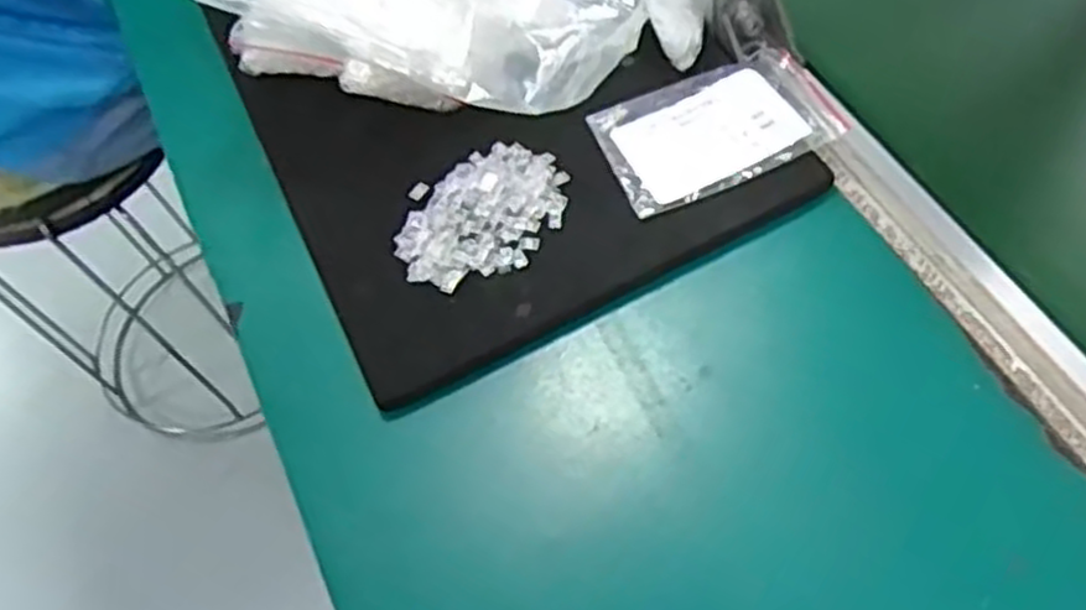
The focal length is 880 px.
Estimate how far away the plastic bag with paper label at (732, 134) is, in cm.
46.6
